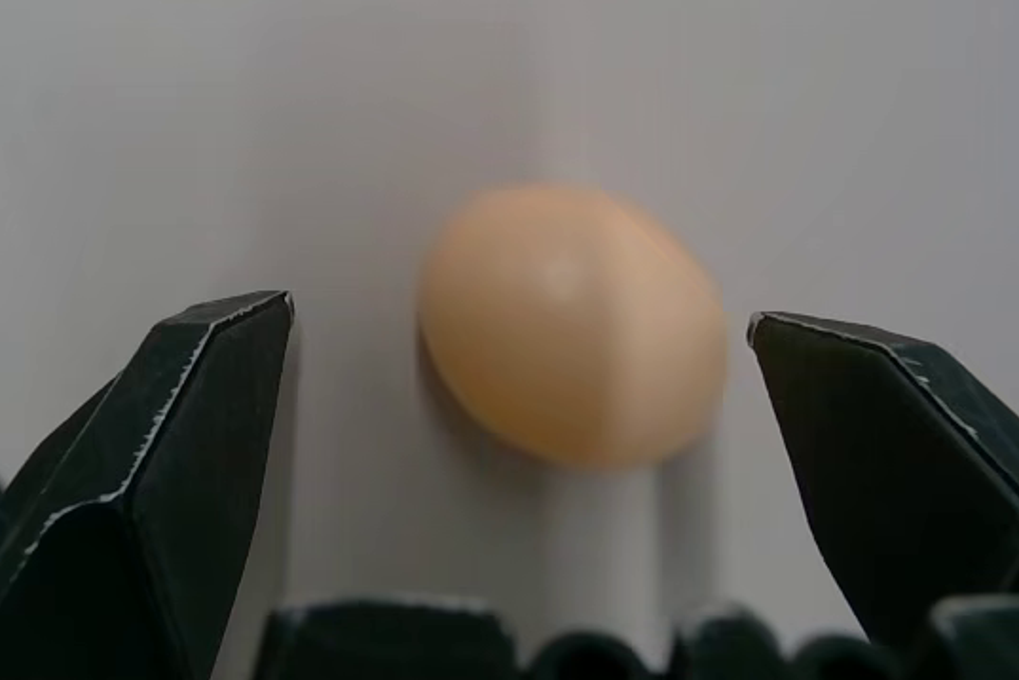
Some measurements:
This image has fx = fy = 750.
**the smooth orange-tan egg how wide**
45 mm

**please estimate depth for the smooth orange-tan egg**
100 mm

